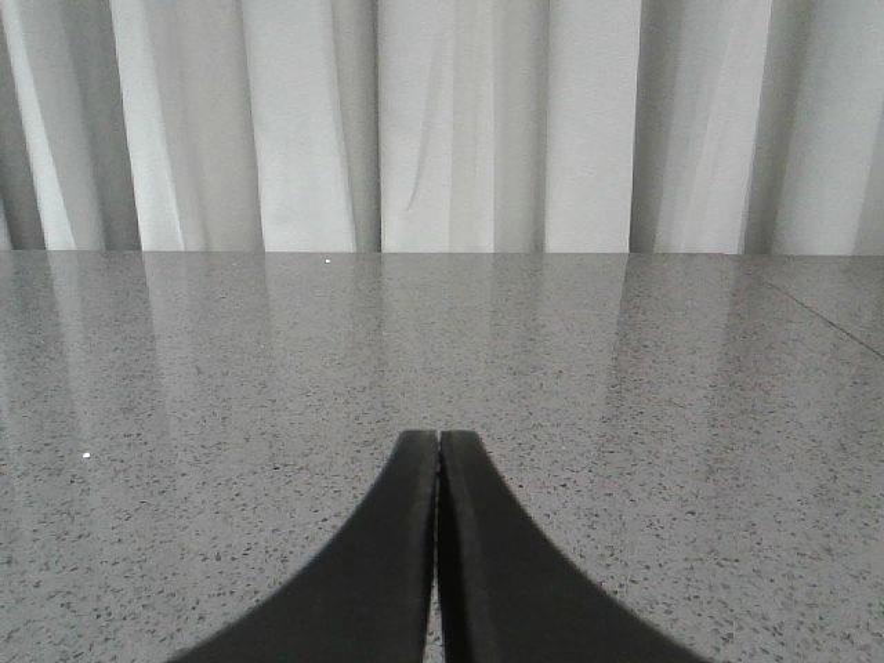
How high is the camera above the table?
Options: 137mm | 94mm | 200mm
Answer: 200mm
